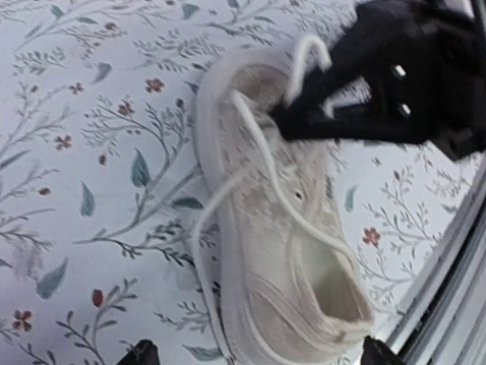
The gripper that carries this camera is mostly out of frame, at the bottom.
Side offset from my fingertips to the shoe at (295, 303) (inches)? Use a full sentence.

I need to move sideways to line up with the shoe at (295, 303), and the move is 0.7 in to the right.

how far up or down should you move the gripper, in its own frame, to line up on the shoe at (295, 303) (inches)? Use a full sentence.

The up/down offset of the shoe at (295, 303) from the tool axis, in the tool frame, is 1.4 in down.

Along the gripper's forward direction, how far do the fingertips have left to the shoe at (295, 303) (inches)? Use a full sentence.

Moving straight along its axis, the tool tip reaches the level of the shoe at (295, 303) after 2.3 in.

